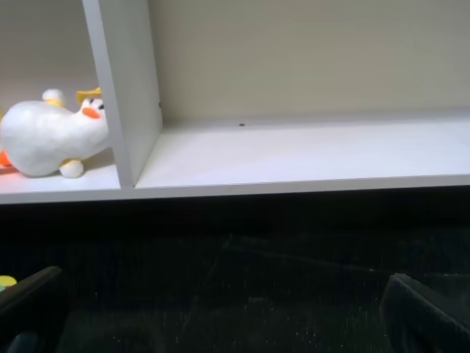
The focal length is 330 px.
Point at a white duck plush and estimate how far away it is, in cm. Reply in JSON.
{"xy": [51, 136], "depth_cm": 31.6}
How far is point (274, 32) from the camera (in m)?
0.415
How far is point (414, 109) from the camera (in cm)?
46.1
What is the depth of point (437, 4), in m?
0.401
